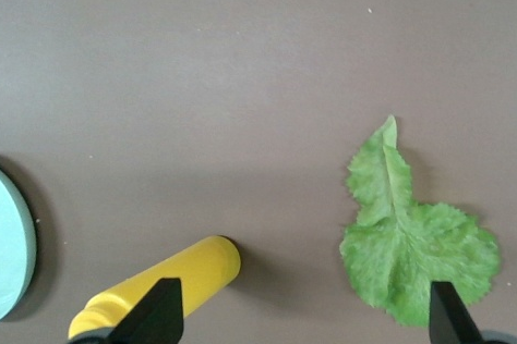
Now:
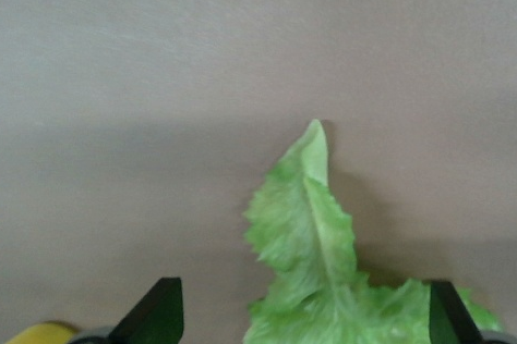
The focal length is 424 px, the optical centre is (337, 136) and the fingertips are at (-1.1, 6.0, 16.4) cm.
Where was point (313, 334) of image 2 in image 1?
[383, 242]
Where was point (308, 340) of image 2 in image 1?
[379, 245]
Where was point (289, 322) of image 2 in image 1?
[369, 234]
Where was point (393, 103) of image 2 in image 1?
[436, 108]
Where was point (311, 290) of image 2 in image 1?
[383, 215]
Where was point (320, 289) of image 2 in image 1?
[388, 215]
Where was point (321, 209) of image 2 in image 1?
[392, 164]
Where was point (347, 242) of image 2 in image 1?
[407, 182]
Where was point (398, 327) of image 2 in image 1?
[434, 244]
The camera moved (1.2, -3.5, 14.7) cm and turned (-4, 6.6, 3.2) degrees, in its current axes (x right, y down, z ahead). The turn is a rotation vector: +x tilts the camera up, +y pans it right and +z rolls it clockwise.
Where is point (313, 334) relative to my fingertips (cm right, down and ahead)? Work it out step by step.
Match in image 1: (383, 242)
Lens distortion: small
With the camera's turn undone = (383, 242) rotated by (4, -6.6, -3.2) degrees = (339, 209)
Shift in y = 209 − 334 = -125 px
Pixels from centre = 209 − 136 = 73 px
Depth = (focal length × move down − pixels from centre × move ahead) ÷ shift = (424 × (-3.5) − 73 × 14.7) ÷ (-125) = (-1484 − 1073.1) ÷ (-125) = -2557.1 ÷ (-125) = 20.5 cm
Right of the camera = (x − centre x) × depth ÷ focal length = (313 − 337) × 20.5 ÷ 424 = -1.2 cm
Down from the camera = (y − centre y) × depth ÷ focal length = (334 − 136) × 20.5 ÷ 424 = 9.6 cm
From the fingertips = (right, down, depth) − fingertips = (-1.2, 9.6, 20.5) − (-1.1, 6.0, 16.4) = (-0.1, 3.6, 4.1) cm
Is that point where the fingertips would close? no
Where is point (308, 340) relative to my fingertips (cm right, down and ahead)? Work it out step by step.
Match in image 1: (379, 245)
Lens distortion: small
With the camera's turn undone = (379, 245) rotated by (4, -6.6, -3.2) degrees = (335, 212)
Shift in y = 212 − 340 = -128 px
Pixels from centre = 212 − 136 = 76 px
Depth = (focal length × move down − pixels from centre × move ahead) ÷ shift = (424 × (-3.5) − 76 × 14.7) ÷ (-128) = (-1484 − 1117.2) ÷ (-128) = -2601.2 ÷ (-128) = 20.3 cm
Right of the camera = (x − centre x) × depth ÷ focal length = (308 − 337) × 20.3 ÷ 424 = -1.4 cm
Down from the camera = (y − centre y) × depth ÷ focal length = (340 − 136) × 20.3 ÷ 424 = 9.8 cm
From the fingertips = (right, down, depth) − fingertips = (-1.4, 9.8, 20.3) − (-1.1, 6.0, 16.4) = (-0.3, 3.8, 3.9) cm
Is that point where the fingertips would close? no
